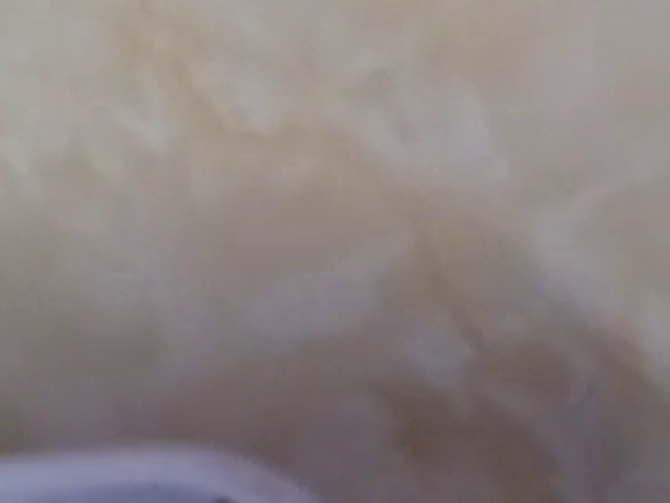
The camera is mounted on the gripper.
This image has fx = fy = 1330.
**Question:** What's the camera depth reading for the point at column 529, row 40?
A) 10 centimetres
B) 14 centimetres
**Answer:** B

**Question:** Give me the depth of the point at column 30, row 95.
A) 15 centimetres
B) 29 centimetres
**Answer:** A

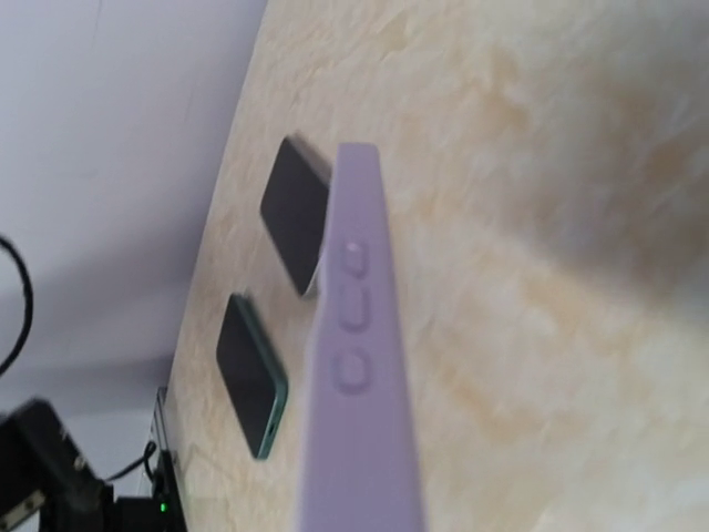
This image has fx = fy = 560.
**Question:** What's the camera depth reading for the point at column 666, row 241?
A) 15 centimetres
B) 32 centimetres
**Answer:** A

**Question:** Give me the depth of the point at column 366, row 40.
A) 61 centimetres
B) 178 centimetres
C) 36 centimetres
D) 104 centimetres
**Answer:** C

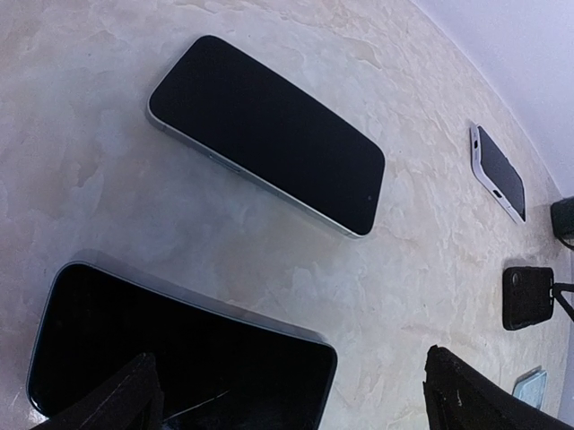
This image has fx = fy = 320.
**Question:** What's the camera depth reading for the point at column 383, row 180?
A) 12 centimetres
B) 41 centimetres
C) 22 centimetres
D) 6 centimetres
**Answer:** C

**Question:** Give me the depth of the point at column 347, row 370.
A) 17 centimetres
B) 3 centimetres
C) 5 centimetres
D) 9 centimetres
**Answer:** A

